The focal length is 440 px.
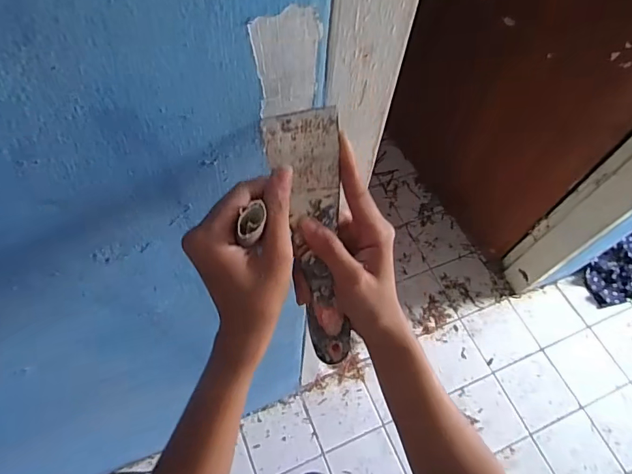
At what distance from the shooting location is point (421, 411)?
37.7 cm

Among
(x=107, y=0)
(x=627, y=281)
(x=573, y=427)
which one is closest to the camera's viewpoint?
(x=107, y=0)

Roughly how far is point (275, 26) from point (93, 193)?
14.8 centimetres

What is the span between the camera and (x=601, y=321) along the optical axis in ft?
5.108

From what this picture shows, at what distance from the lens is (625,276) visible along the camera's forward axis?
1.618 meters

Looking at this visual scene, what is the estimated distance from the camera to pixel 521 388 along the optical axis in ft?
4.716

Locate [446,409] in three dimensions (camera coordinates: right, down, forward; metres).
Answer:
(0.111, 0.147, 0.378)

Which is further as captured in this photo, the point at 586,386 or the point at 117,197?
the point at 586,386

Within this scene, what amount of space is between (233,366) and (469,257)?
1467mm

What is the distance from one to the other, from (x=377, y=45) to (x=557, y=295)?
1.603 meters

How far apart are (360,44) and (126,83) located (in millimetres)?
131

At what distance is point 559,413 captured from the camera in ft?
4.624

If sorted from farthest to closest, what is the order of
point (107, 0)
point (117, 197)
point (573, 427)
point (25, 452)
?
point (573, 427)
point (25, 452)
point (117, 197)
point (107, 0)

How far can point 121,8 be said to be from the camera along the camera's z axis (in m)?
0.179

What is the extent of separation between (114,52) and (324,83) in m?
0.121

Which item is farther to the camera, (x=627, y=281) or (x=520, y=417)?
(x=627, y=281)

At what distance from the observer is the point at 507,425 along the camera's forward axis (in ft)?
4.539

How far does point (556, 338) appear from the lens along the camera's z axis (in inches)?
59.92

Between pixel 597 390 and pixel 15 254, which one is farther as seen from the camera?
pixel 597 390

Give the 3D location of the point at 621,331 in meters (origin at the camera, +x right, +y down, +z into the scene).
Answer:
(1.059, 0.327, 1.534)

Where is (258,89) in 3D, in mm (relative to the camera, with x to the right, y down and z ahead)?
(-33, -83, 247)

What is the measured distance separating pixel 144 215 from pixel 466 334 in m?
1.412

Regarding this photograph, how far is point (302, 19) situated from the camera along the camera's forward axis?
0.721 ft
